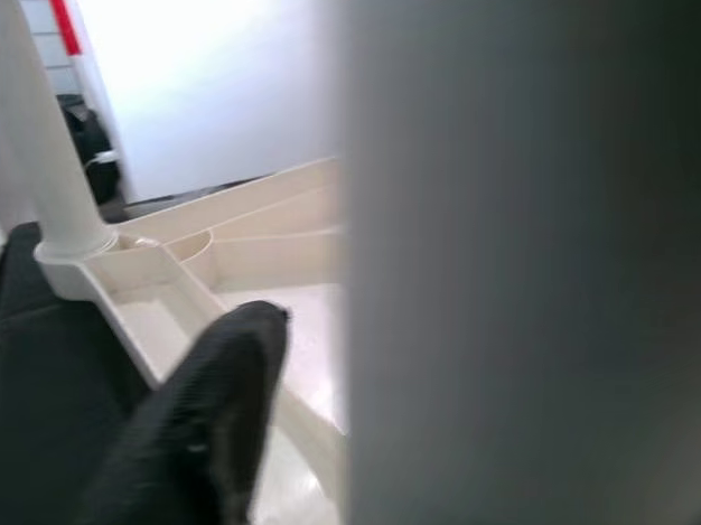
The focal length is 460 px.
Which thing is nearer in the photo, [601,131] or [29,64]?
[601,131]

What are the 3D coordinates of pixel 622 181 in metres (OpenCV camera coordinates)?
(0.060, -0.018, 0.099)

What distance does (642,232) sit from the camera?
0.328ft

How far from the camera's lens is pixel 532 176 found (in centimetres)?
10.6

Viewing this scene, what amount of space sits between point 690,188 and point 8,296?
0.426 metres

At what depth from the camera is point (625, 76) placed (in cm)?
9.7

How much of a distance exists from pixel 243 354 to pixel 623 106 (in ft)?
0.308

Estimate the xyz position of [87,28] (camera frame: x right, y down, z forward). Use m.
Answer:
(-0.507, -0.452, 0.875)

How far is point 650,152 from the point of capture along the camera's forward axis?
0.097 meters

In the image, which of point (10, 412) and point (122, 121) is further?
point (122, 121)

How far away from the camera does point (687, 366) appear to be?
0.102 m

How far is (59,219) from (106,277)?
6.0 centimetres

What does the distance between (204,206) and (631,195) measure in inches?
14.65

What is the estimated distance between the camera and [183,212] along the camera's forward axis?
0.405 metres

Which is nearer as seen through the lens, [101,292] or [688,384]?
[688,384]

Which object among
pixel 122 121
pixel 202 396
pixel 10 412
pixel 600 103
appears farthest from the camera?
pixel 122 121

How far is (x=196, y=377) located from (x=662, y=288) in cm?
10.0

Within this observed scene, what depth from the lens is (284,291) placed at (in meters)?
0.337

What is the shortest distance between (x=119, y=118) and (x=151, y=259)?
2.560ft

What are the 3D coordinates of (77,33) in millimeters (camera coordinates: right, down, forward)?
(-552, -465, 917)

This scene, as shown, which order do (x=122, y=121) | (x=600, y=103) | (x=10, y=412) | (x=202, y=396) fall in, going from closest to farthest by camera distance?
(x=202, y=396) → (x=600, y=103) → (x=10, y=412) → (x=122, y=121)

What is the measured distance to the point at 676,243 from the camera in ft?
0.326

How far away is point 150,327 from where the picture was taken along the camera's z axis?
29.1 centimetres
